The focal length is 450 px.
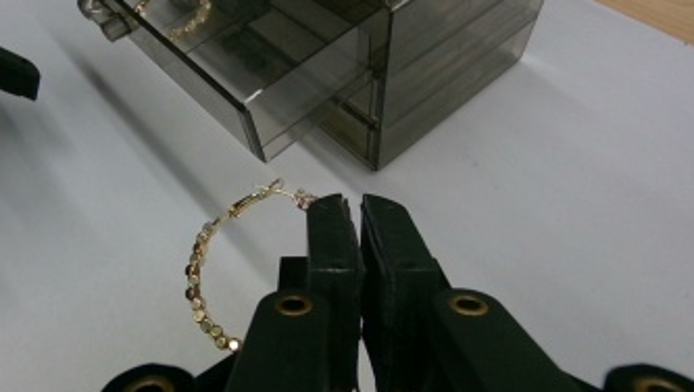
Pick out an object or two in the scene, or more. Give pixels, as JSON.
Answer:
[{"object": "gold hoop earring", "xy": [211, 265]}]

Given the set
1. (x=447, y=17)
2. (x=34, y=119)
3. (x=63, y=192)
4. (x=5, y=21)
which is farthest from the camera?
(x=5, y=21)

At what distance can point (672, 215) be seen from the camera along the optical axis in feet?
0.798

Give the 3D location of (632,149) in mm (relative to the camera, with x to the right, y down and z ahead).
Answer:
(160, -26, 267)

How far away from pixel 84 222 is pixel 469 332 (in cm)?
24.0

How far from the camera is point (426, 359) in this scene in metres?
0.074

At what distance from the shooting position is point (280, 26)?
9.32 inches

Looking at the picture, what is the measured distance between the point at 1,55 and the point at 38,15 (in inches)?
5.50

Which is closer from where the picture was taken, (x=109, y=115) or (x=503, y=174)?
(x=503, y=174)

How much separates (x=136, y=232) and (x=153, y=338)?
61 millimetres

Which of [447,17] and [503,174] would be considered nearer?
[447,17]

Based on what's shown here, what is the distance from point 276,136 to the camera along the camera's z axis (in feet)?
0.570

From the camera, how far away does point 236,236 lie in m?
0.234

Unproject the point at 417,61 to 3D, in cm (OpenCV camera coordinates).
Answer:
(3.1, -6.0, 20.7)

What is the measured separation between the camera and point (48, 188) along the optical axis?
253 mm

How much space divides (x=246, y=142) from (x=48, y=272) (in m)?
0.141

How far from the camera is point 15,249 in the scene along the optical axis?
23.0 cm

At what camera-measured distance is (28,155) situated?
0.267 m
